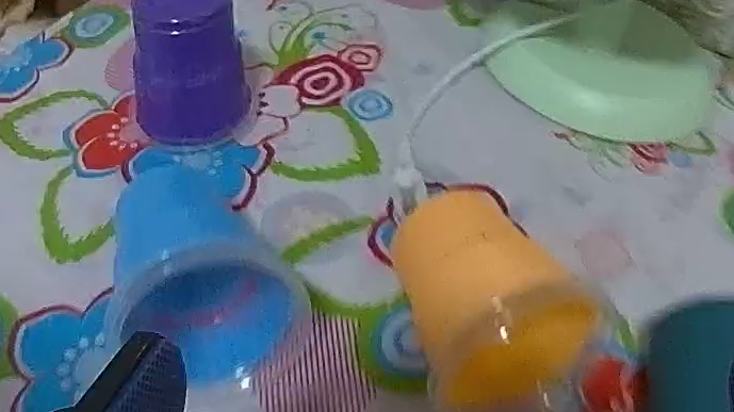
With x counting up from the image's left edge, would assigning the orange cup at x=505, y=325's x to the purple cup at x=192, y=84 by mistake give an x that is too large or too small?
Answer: Too large.
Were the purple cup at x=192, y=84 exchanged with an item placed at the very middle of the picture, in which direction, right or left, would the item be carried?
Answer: Left.
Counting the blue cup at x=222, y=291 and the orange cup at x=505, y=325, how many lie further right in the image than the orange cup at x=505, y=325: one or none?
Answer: None.
